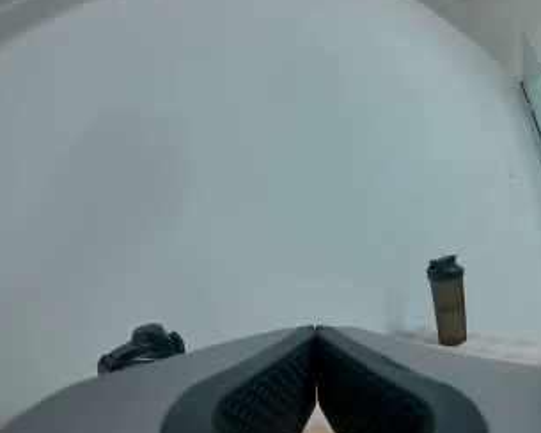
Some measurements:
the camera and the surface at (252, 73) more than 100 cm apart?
no
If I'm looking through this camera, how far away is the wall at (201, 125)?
60.1 cm
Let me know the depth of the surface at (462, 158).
98.4 cm
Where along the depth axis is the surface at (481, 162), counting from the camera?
105.4 cm
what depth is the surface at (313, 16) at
78.6 cm
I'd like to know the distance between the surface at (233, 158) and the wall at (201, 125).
10.8 cm
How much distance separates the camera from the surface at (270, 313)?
58.7 cm
